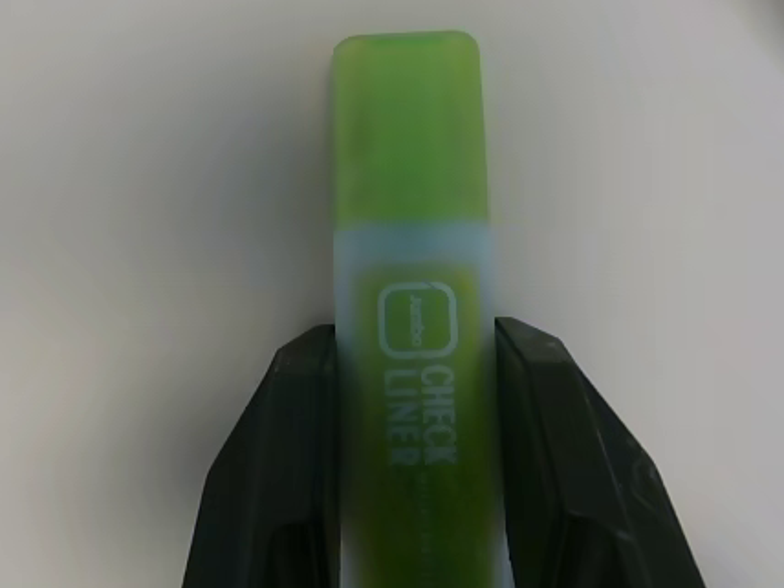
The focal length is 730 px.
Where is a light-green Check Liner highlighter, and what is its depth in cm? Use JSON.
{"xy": [413, 310], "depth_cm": 10.5}
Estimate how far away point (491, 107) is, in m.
0.13
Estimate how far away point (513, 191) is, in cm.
12.5
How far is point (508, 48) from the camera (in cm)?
12.8
